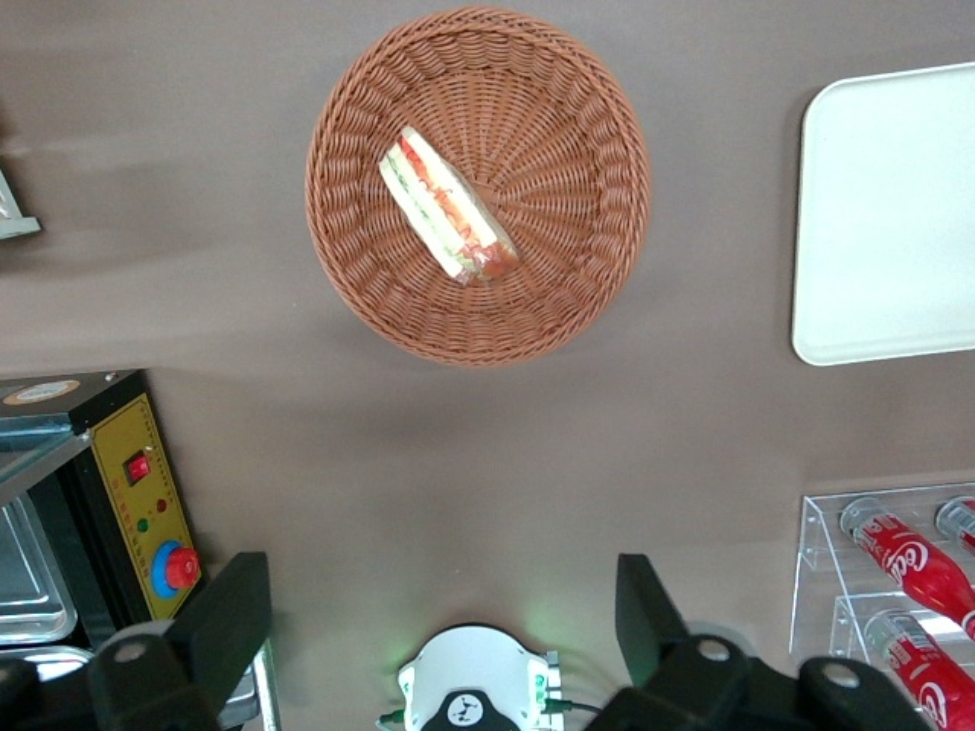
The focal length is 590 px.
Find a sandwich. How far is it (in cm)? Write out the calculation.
Position in the image: (445, 207)
Edges: (414, 230), (470, 188)
Size in the image = √((470 - 414)² + (230 - 188)²) = 70 px
True size ≈ 5.5 cm
Depth = focal length × true size / size in the image = 590 × 5.5 / 70 = 46.4 cm
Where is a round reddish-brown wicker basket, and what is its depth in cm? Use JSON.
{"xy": [578, 261], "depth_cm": 55.3}
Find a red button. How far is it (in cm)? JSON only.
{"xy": [139, 466], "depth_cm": 58.9}
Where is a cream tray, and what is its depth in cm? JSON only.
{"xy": [893, 213], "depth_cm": 55.5}
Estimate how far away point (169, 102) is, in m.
0.525
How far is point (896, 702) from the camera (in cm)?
9.0
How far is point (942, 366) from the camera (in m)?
0.608
